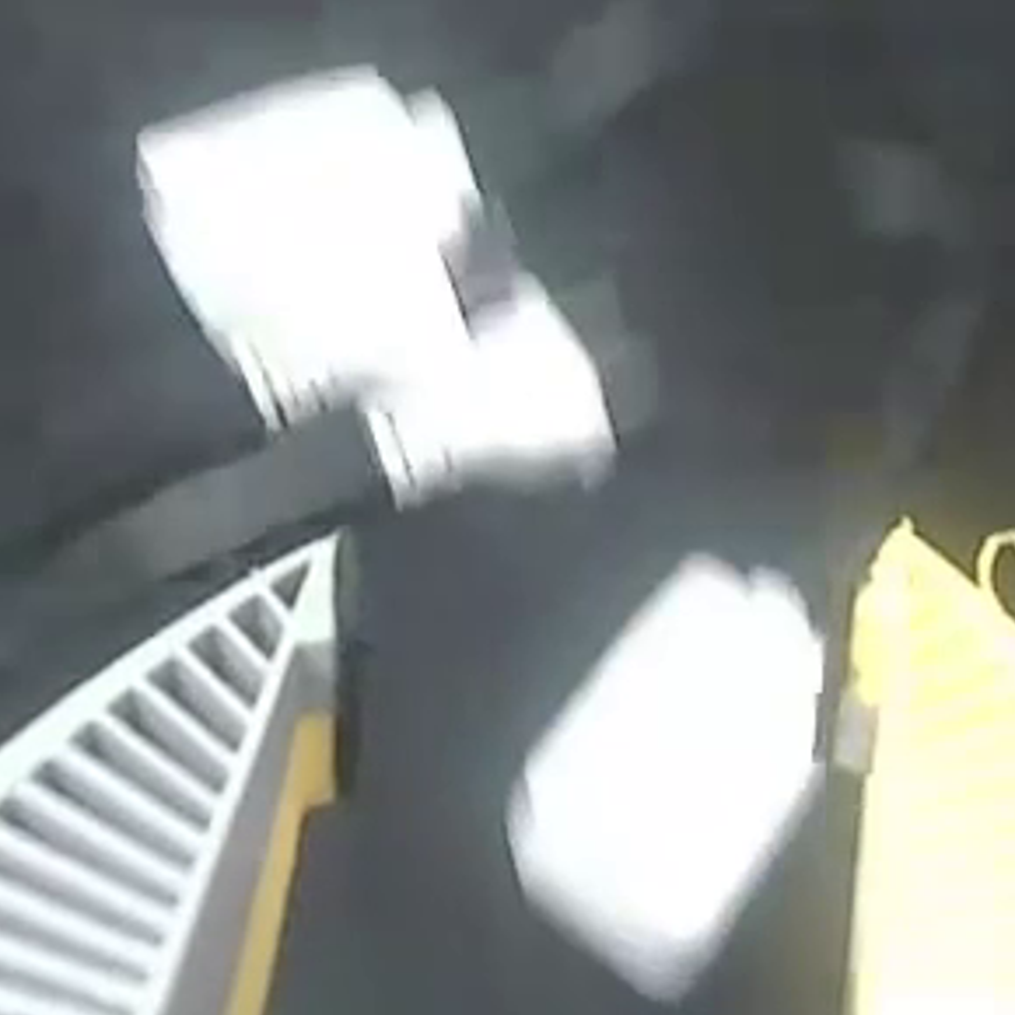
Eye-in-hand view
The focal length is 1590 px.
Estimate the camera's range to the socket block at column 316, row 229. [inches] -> about 11.6 inches
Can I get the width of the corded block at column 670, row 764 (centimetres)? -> about 3.8 centimetres
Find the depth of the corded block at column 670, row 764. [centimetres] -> about 24.3 centimetres
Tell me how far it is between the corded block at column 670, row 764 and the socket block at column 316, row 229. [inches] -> about 4.6 inches
